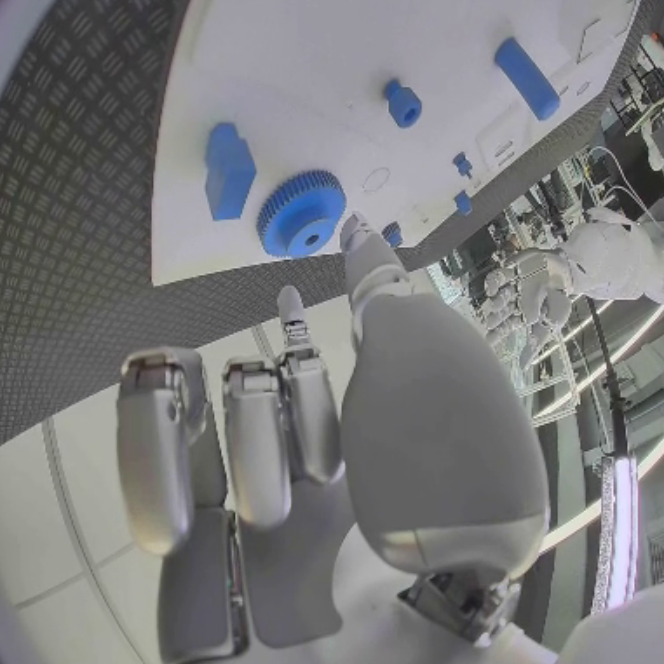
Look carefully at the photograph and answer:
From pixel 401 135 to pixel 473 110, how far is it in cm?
6.8

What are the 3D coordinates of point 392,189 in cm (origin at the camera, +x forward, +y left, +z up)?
(19.0, -5.3, 10.3)

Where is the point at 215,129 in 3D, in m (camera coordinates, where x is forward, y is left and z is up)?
(0.075, 0.048, 0.064)

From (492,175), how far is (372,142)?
0.873 ft

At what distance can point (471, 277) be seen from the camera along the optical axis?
1.708 meters

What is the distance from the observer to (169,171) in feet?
0.260

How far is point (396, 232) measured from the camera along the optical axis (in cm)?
25.1

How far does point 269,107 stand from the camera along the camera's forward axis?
0.079m

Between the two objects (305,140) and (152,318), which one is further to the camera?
(152,318)

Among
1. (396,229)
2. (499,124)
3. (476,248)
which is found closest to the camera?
(499,124)

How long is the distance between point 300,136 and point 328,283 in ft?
0.771

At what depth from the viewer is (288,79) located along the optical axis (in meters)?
0.072

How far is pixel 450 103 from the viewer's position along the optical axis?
4.52 inches

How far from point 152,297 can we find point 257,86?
0.442 feet

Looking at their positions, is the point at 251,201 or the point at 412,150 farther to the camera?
the point at 412,150

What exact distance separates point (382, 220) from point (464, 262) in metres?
1.850

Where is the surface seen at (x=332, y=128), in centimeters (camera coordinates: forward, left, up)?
(10.5, 0.2, 8.5)

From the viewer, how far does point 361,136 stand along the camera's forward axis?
0.120 metres

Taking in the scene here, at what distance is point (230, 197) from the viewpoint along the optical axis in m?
0.078

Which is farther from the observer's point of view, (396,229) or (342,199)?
(396,229)

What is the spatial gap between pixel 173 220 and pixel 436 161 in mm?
206

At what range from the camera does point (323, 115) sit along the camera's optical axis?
0.096 m

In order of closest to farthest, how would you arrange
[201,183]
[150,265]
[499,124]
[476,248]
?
1. [201,183]
2. [150,265]
3. [499,124]
4. [476,248]
